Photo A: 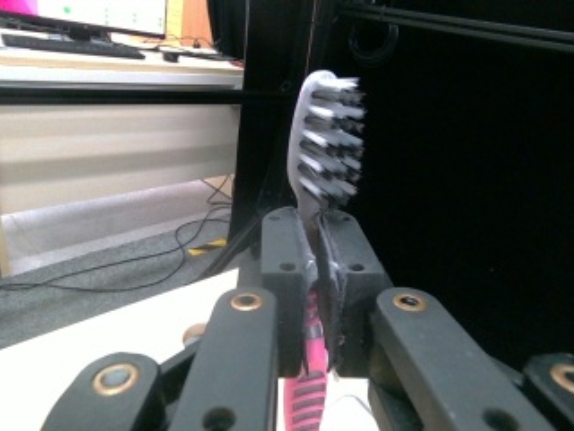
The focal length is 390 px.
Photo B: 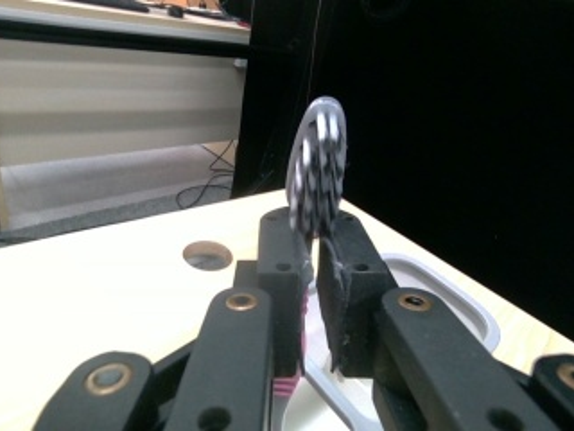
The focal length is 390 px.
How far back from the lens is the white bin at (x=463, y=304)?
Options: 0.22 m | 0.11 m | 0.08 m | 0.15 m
0.22 m
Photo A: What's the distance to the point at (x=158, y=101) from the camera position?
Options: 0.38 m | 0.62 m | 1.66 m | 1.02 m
1.02 m
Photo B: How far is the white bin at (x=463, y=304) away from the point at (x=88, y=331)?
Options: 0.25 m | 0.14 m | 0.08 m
0.25 m
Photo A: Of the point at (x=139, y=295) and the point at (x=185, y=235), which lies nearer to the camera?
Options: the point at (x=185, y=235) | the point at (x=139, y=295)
the point at (x=139, y=295)
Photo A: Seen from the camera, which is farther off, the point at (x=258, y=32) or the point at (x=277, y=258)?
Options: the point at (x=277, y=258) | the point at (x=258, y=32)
the point at (x=258, y=32)
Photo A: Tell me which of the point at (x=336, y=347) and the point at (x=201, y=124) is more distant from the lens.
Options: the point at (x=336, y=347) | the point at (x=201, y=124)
the point at (x=201, y=124)
